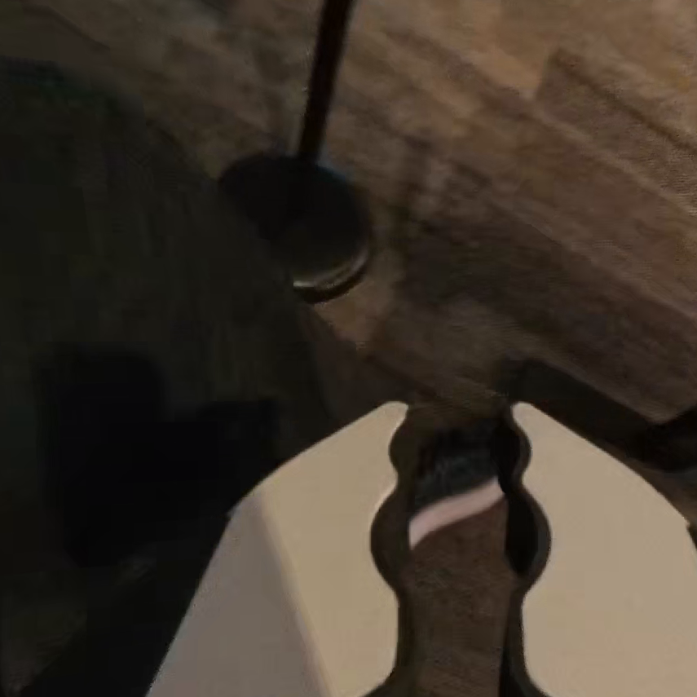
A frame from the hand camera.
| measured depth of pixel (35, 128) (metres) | 0.219 |
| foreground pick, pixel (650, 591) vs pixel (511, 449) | pixel (650, 591) |
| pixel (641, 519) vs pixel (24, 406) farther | pixel (24, 406) |
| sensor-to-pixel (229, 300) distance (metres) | 0.230 |
